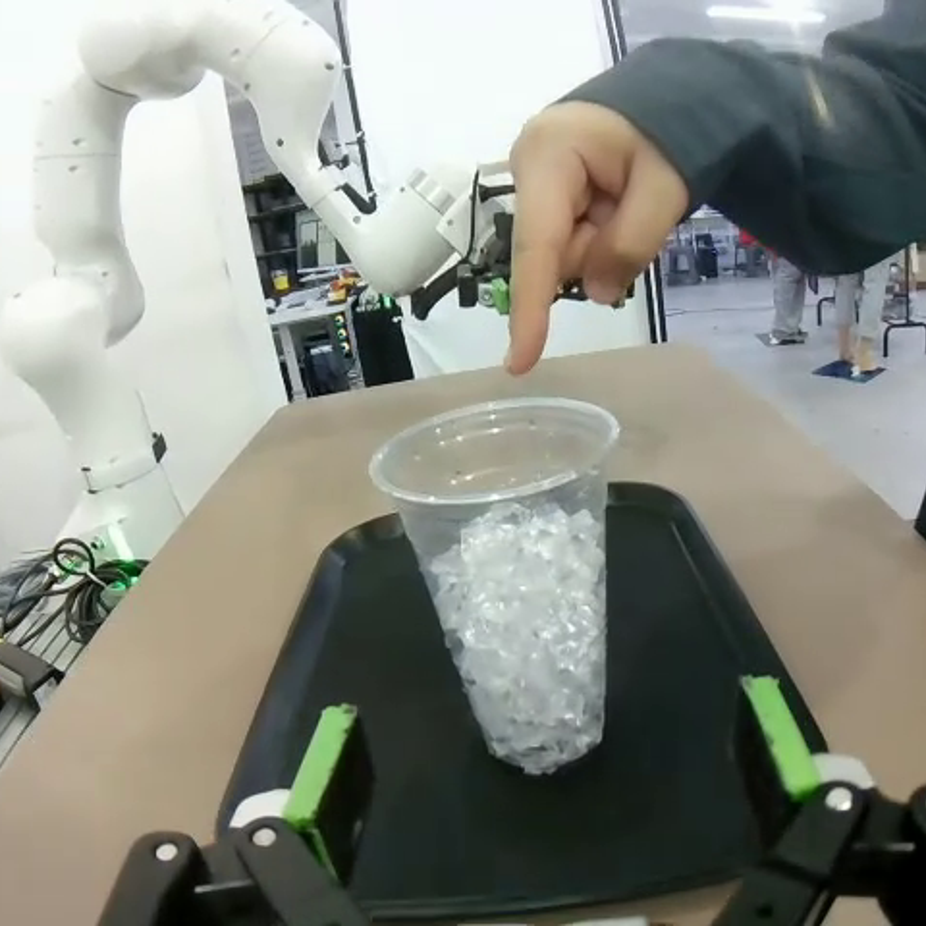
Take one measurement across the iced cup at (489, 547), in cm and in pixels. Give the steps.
Actual size ≈ 13.9 cm
Endpoints: (480, 727), (497, 402)
Apparent size = √((497 - 480)² + (727 - 402)²) = 325 px
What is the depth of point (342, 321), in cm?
285.6
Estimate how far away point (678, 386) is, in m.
0.76
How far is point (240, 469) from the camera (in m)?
0.71
